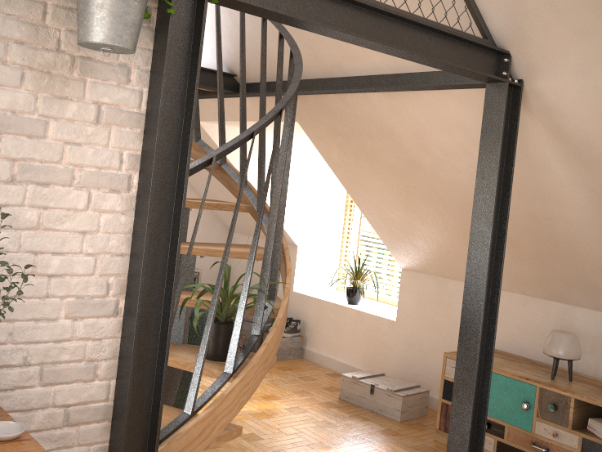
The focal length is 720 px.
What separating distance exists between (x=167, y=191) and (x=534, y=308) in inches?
144

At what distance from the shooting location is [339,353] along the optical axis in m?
6.95

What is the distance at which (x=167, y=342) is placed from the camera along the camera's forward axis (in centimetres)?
253

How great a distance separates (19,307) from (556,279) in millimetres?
3766

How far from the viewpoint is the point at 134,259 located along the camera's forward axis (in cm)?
248

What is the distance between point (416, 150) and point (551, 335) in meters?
1.50

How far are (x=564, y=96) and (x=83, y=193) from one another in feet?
7.99

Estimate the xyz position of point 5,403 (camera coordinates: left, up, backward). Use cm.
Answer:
(91, -55, -230)

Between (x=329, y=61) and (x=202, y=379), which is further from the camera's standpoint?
(x=202, y=379)

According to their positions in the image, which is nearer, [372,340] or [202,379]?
[202,379]

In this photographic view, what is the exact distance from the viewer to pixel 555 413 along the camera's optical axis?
14.9ft

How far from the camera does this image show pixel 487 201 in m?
3.66

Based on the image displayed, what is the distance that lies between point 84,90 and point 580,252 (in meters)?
3.38

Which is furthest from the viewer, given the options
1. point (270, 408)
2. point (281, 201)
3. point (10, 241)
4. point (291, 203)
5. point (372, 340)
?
point (291, 203)

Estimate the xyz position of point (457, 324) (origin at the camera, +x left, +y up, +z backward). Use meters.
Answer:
(-1.27, -0.79, -5.90)

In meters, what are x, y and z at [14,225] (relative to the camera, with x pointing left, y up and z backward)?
(0.88, 0.00, -2.25)

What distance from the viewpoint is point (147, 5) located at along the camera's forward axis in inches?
95.9

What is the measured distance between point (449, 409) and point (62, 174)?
3.69m

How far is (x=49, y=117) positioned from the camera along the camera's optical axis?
2.28 m

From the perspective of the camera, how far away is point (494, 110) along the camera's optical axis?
365 cm

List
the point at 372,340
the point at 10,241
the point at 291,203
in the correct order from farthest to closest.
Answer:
1. the point at 291,203
2. the point at 372,340
3. the point at 10,241

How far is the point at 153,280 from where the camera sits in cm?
253

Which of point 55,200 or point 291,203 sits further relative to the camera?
point 291,203
